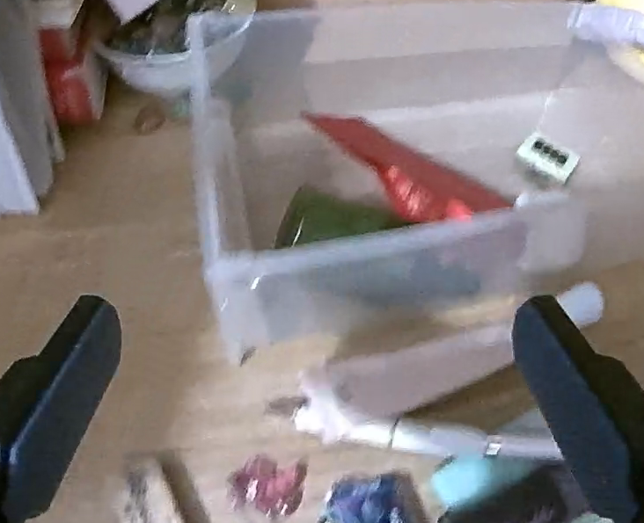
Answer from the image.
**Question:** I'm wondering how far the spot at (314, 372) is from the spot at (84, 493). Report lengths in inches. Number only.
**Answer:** 4.4

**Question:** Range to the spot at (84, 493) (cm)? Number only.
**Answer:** 19.8

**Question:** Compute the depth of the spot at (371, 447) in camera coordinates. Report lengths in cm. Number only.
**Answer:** 21.9

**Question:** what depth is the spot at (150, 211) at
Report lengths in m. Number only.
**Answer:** 0.286

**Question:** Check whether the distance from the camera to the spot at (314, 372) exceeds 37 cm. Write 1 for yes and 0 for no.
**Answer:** 0

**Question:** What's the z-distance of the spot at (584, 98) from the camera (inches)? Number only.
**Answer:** 12.8

